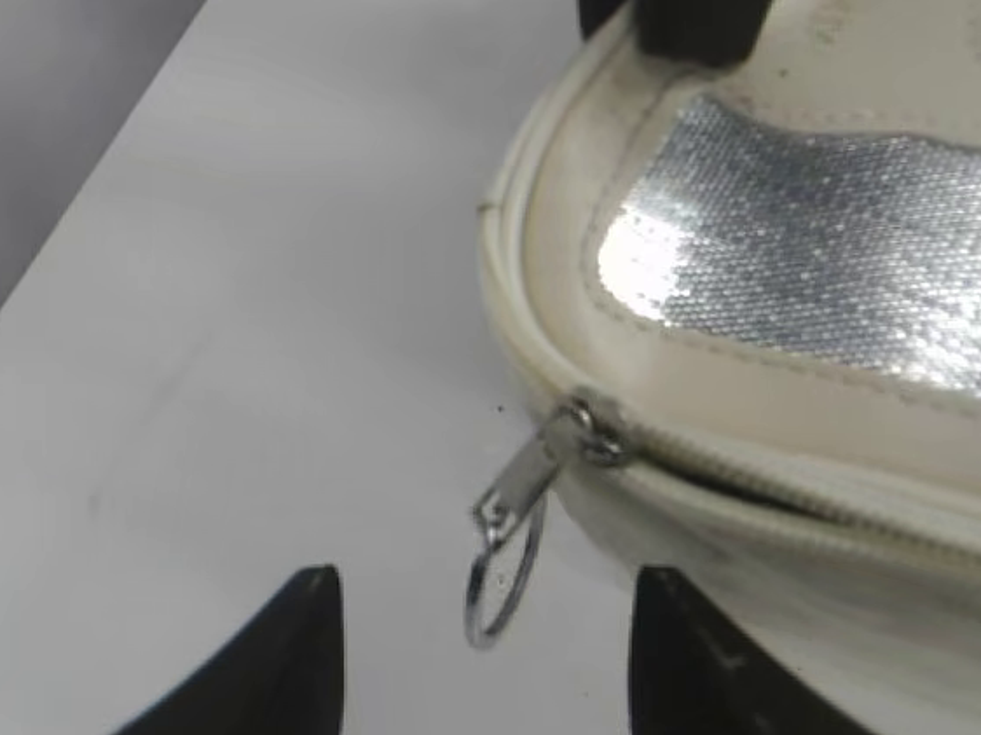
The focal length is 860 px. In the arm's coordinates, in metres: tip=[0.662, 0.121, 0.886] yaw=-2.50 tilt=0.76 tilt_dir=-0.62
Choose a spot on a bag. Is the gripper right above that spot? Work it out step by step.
Bag: at (751, 266)
Where the gripper would land: (600, 674)
Gap right in the image ≈ 0.040 m
Gap up in the image ≈ 0.052 m
Image right, in the arm's axes = (cos(yaw), sin(yaw)) = (cos(-2.50), sin(-2.50)) = (-0.801, -0.598)
Image up, in the arm's axes = (-sin(yaw), cos(yaw)) = (0.598, -0.801)
Move = gap right × image right + gap up × image up = 0.040 × (-0.801, -0.598) + 0.052 × (0.598, -0.801) = (-0.001, -0.066) m
Target = tip + move = (0.662, 0.121) + (-0.001, -0.066) = (0.661, 0.055) m
Distance to move = √((-0.001)² + (-0.066)²) = 0.066 m
Lined up (within 0.02 m)? 0.066 ≥ 0.02, so no
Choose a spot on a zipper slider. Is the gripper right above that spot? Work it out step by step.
Zipper slider: at (580, 432)
Where the gripper would land: (600, 674)
Gap right in the image ≈ 0.016 m, ignoring height (the point only appears left of the landing spot because of the viewpoint)
Gap up in the image ≈ 0.027 m
Image right, in the arm's axes = (cos(yaw), sin(yaw)) = (cos(-2.50), sin(-2.50)) = (-0.801, -0.598)
Image up, in the arm's axes = (-sin(yaw), cos(yaw)) = (0.598, -0.801)
Move = gap right × image right + gap up × image up = 0.016 × (-0.801, -0.598) + 0.027 × (0.598, -0.801) = (0.003, -0.031) m
Target = tip + move = (0.662, 0.121) + (0.003, -0.031) = (0.665, 0.090) m
Distance to move = √(0.003² + (-0.031)²) = 0.031 m
Lined up (within 0.02 m)? 0.031 ≥ 0.02, so no
